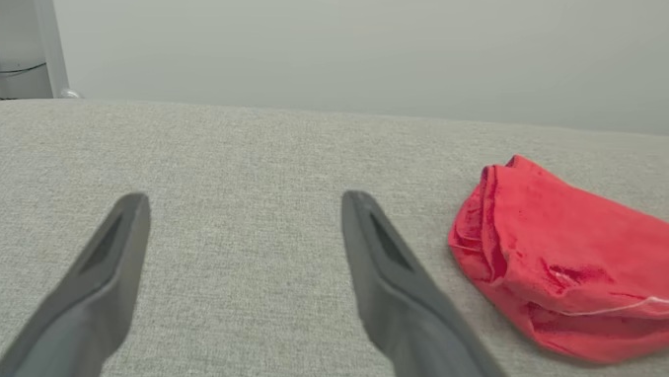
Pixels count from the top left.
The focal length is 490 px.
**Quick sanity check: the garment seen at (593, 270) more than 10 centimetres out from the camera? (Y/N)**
Y

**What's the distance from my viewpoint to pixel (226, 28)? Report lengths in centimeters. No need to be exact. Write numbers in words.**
sixty-one centimetres

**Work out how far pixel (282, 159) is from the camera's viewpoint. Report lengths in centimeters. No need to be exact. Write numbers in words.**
thirty-four centimetres

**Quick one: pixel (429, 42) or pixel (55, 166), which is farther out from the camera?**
pixel (429, 42)

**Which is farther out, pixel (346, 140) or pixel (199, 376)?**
pixel (346, 140)

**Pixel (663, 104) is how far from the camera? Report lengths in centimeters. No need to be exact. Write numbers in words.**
seventy centimetres

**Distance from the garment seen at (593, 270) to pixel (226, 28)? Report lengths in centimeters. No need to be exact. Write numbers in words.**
fifty-one centimetres

